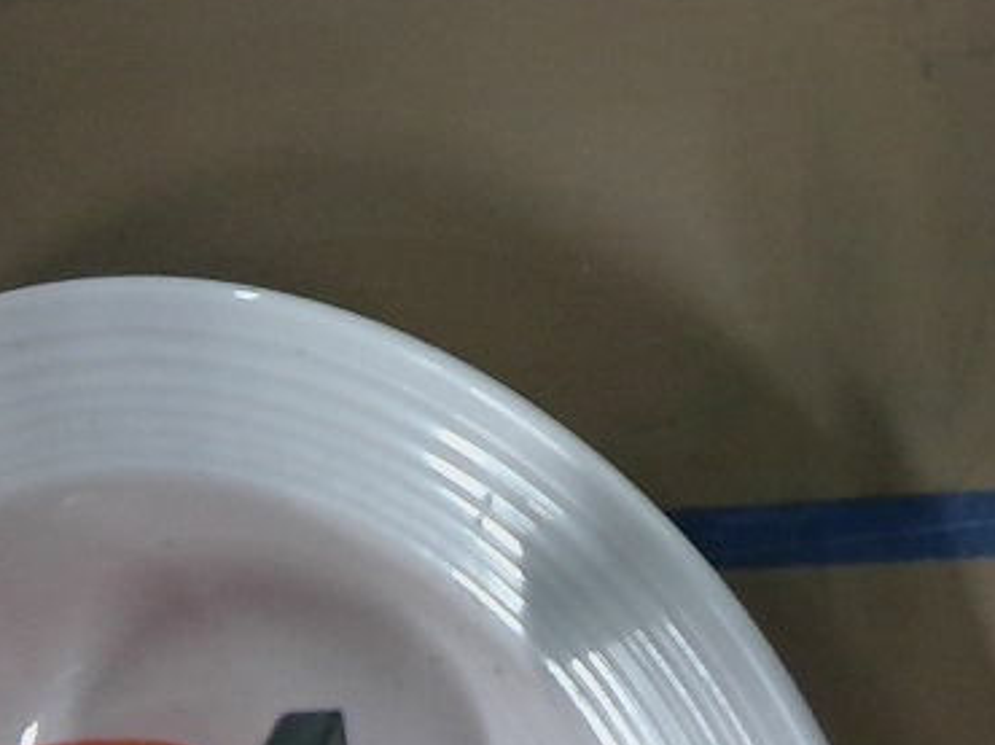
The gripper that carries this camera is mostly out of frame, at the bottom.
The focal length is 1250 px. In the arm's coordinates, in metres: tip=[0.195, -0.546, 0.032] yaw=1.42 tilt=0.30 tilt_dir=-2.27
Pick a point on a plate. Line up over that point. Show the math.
Plate: pixel (168, 509)
Going straight down, the gripper lands at: (720, 725)
Offset right in the image ≈ -0.088 m
Offset up in the image ≈ 0.026 m
Image right, in the arm's axes = (cos(yaw), sin(yaw)) = (cos(1.42), sin(1.42)) = (0.150, 0.989)
Image up, in the arm's axes = (-sin(yaw), cos(yaw)) = (-0.989, 0.150)
Move = offset right * image right + offset up * image up = -0.088 * (0.150, 0.989) + 0.026 * (-0.989, 0.150) = (-0.039, -0.083) m
Goal = tip + move = (0.195, -0.546) + (-0.039, -0.083) = (0.156, -0.629) m
Distance to move = sqrt((-0.039)^2 + (-0.083)^2) = 0.092 m
Lined up already (within 0.02 m)? 0.092 >= 0.02, so no
